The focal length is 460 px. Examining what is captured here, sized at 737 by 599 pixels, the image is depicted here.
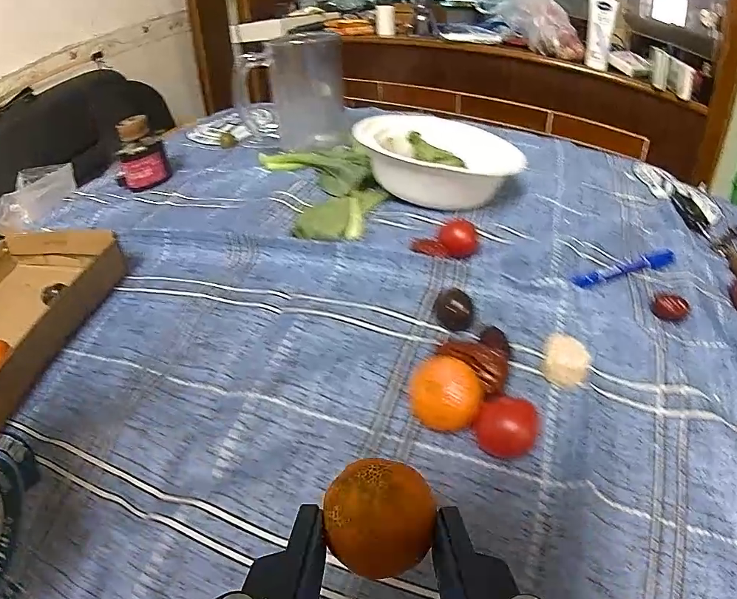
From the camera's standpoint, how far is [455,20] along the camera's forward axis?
39.48 inches

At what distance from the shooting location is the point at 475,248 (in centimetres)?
33.1

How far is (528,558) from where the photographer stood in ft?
0.534

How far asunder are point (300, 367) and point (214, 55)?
4.990 feet

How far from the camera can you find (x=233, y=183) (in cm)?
46.8

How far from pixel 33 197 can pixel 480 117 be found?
930 mm

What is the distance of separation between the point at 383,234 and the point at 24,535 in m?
0.327

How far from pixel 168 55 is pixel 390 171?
154.0 centimetres

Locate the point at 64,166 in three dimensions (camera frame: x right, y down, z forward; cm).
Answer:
(-68.0, -34.4, 84.2)

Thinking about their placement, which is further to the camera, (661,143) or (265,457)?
(661,143)

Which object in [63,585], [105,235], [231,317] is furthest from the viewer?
[105,235]

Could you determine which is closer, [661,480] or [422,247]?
[661,480]

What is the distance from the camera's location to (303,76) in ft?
1.422

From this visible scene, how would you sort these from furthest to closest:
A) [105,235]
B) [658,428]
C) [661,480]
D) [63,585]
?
1. [105,235]
2. [658,428]
3. [661,480]
4. [63,585]

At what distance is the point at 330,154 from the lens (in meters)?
0.466

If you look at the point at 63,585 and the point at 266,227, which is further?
the point at 266,227

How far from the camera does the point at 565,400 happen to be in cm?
23.1

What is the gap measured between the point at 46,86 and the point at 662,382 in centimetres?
162.4

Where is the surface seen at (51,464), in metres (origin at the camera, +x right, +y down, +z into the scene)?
(-0.187, 0.084, 0.204)

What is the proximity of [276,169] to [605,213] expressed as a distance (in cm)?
34.3

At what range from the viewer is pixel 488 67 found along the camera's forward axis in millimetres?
832

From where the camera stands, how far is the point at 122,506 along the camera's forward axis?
185mm

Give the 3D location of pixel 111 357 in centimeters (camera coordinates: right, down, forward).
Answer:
(-17.4, 3.1, 27.1)
